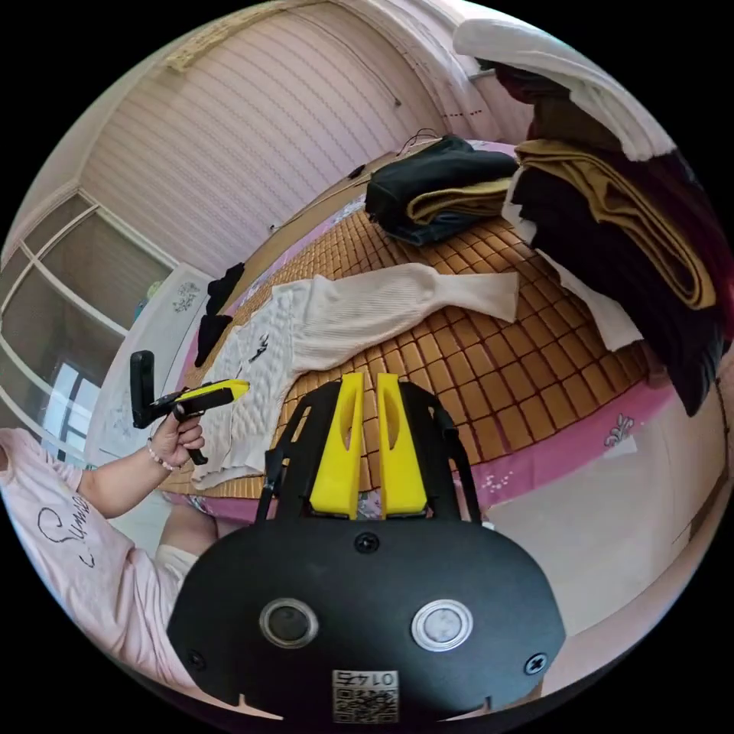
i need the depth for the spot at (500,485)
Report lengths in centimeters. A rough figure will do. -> 17cm
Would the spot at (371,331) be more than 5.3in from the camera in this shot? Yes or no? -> yes
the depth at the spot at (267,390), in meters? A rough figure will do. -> 0.40m
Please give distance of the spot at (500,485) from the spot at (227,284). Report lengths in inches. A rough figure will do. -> 73in
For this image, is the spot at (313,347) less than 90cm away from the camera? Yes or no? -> yes
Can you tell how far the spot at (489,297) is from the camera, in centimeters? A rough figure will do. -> 23cm
